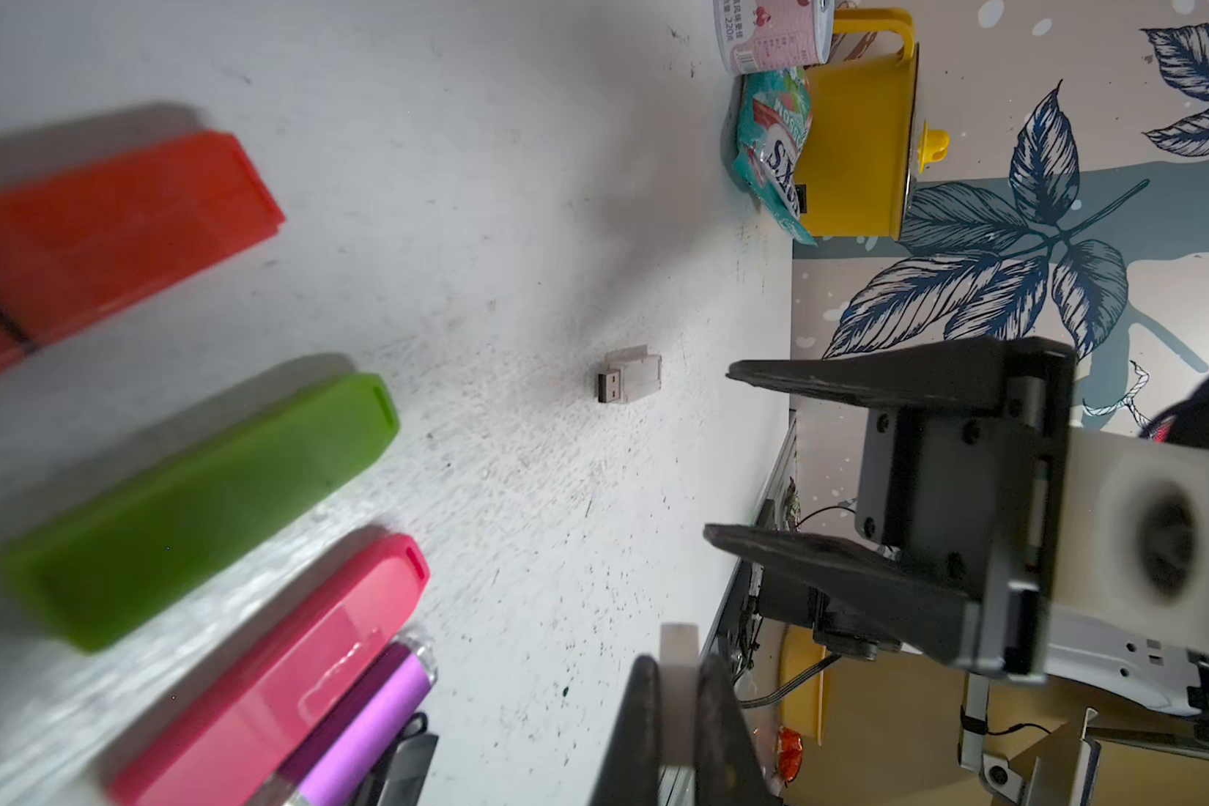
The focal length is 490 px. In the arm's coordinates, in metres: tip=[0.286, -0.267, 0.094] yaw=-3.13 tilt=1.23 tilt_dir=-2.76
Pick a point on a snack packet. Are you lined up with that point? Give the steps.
Snack packet: pixel (773, 124)
Spot straight below the gripper: (407, 605)
Error right in the image: about 0.290 m
Error up in the image: about 0.200 m
Image right, in the arm's axes = (cos(yaw), sin(yaw)) = (cos(-3.13), sin(-3.13)) = (-1.000, -0.012)
Image up, in the arm's axes = (-sin(yaw), cos(yaw)) = (0.012, -1.000)
Move = error right * image right + error up * image up = 0.290 * (-1.000, -0.012) + 0.200 * (0.012, -1.000) = (-0.288, -0.203) m
Goal = tip + move = (0.286, -0.267) + (-0.288, -0.203) = (-0.002, -0.470) m
Distance to move = sqrt((-0.288)^2 + (-0.203)^2) = 0.352 m
Lined up (within 0.02 m)? 0.352 >= 0.02, so no
